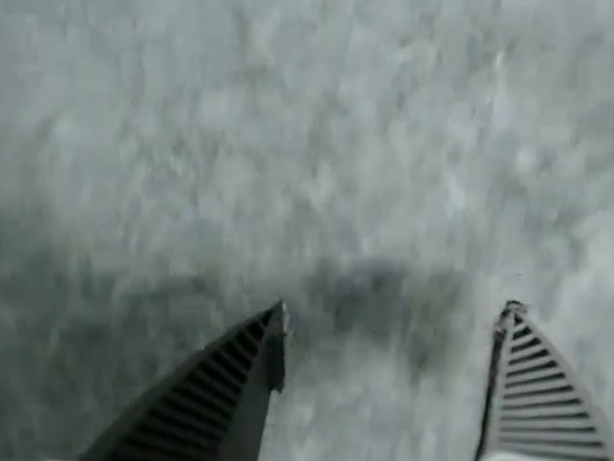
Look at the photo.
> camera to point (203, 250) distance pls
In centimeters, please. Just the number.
14.3
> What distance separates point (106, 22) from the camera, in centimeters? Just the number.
15.8
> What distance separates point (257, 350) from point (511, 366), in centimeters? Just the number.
5.1
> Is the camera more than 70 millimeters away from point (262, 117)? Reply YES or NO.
YES.
